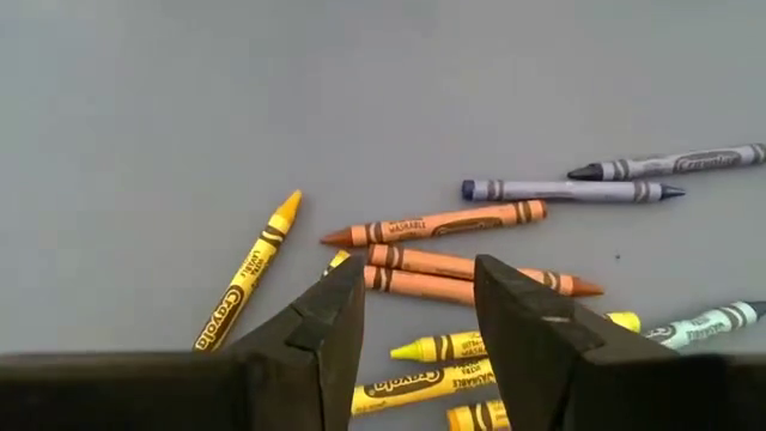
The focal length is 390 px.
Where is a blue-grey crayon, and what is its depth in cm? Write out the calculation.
Pixel: (639, 192)
Edge pixels: (462, 190), (683, 192)
Span in pixels = √((683 - 462)² + (192 - 190)²) = 221 px
Real span ≈ 9.3 cm
Distance = focal length × real span / span in pixels = 390 × 9.3 / 221 = 16.4 cm
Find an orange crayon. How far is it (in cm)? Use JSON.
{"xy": [391, 256], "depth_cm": 15.1}
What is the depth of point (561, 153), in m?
0.17
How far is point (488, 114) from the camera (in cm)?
17.7
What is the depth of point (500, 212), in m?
0.16
